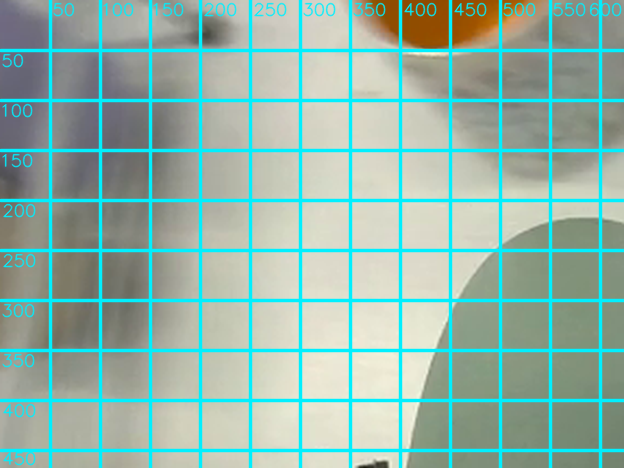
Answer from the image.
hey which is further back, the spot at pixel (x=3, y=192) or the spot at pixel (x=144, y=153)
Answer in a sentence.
The spot at pixel (x=144, y=153) lies farther out.
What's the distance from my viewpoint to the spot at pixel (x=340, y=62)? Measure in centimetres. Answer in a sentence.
The camera is 44.9 centimeters from the spot at pixel (x=340, y=62).
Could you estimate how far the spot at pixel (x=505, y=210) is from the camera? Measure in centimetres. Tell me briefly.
Close to 38.1 centimeters.
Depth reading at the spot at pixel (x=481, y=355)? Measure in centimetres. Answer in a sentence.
It's about 11.9 centimeters away.
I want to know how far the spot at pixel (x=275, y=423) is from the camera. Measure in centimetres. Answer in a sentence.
The depth is 41.1 centimeters.
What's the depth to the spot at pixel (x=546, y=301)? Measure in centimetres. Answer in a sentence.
It's roughly 12.5 centimeters from the lens.
